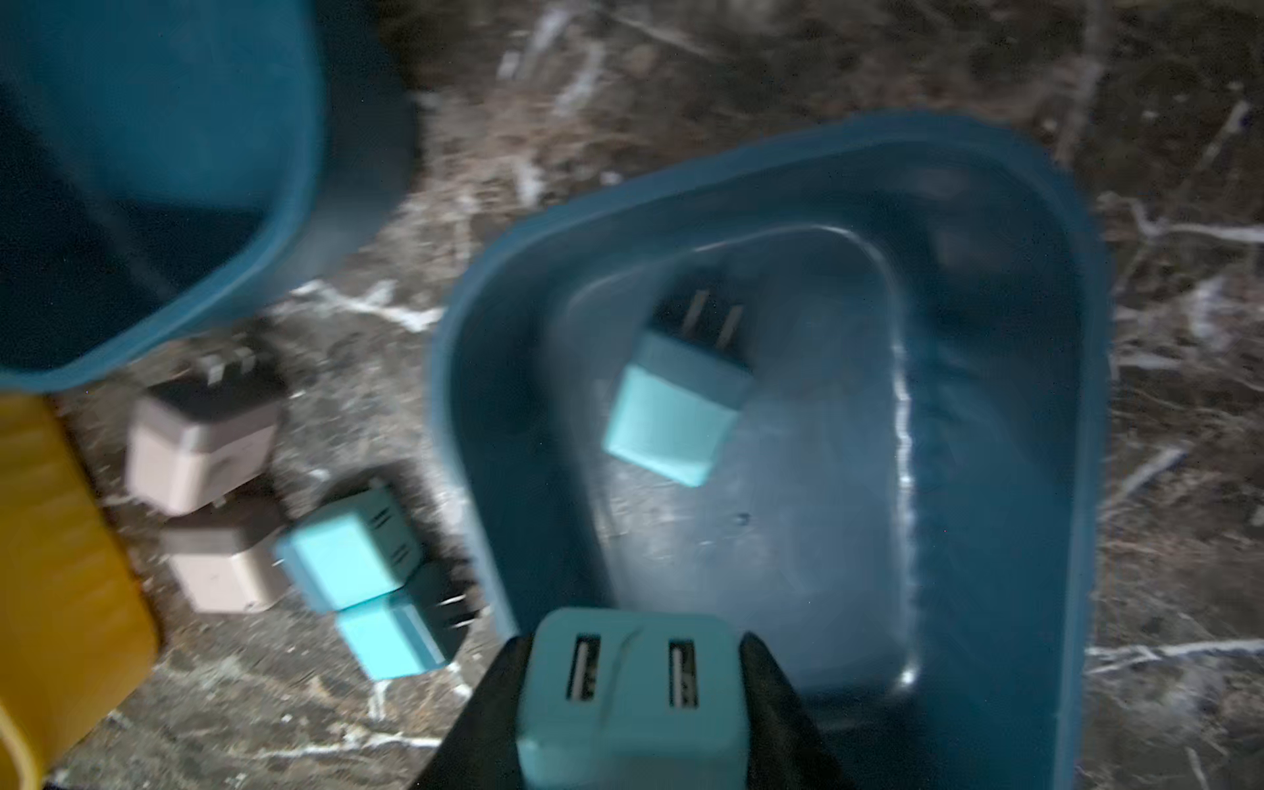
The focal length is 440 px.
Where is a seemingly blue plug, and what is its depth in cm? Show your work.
Location: (686, 385)
Endpoints: (632, 359), (738, 411)
Apparent size = √((738 - 632)² + (411 - 359)²) = 118 px
Actual size ≈ 4.0 cm
Distance = focal length × actual size / apparent size = 440 × 4.0 / 118 = 14.9 cm
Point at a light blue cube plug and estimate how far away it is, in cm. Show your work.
Location: (405, 629)
Endpoints: (389, 593), (432, 670)
Apparent size = √((432 - 389)² + (670 - 593)²) = 88 px
Actual size ≈ 4.0 cm
Distance = focal length × actual size / apparent size = 440 × 4.0 / 88 = 20.0 cm
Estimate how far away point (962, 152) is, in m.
0.089
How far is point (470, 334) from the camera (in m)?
0.121
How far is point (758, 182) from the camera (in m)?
0.104
